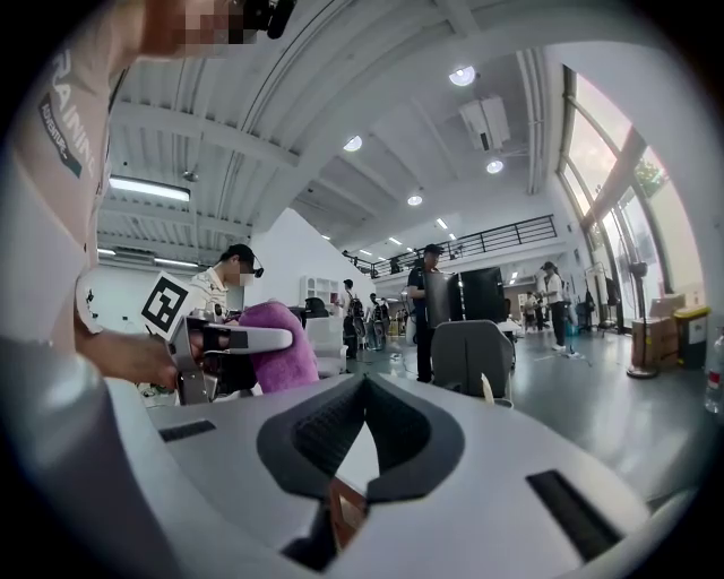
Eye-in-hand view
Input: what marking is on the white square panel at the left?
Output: a black and white blocky square marker
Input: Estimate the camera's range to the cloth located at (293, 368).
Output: 0.20 meters.
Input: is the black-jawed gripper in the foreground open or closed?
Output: It's closed, with the jaw tips together.
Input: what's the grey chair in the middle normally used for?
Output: sitting on
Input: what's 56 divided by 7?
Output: 8
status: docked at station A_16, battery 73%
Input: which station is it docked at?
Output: A_16
